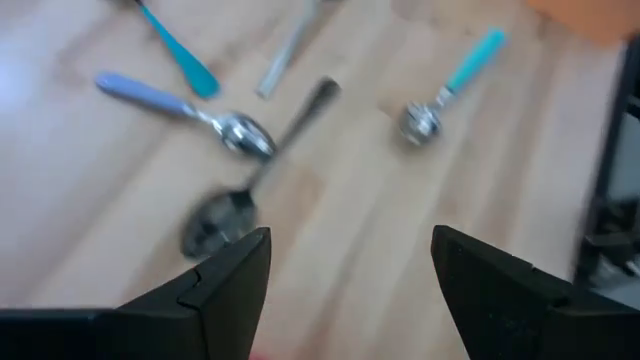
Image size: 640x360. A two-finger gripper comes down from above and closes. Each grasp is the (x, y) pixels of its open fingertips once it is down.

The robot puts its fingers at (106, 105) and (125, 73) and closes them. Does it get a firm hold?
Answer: No

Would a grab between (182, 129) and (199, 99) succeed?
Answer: Yes

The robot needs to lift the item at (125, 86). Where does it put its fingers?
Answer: [[176, 128], [192, 96]]

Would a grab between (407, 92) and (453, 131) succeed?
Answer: No

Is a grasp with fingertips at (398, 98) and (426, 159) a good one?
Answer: Yes

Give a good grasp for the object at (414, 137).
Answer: [[393, 107], [440, 147]]

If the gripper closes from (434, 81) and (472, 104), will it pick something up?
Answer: No

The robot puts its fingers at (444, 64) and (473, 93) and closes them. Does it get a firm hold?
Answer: Yes

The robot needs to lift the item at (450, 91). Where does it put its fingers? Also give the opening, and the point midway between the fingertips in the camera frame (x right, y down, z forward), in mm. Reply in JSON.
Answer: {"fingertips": [[456, 57], [483, 78]], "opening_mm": 36, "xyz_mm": [158, -123, 345]}

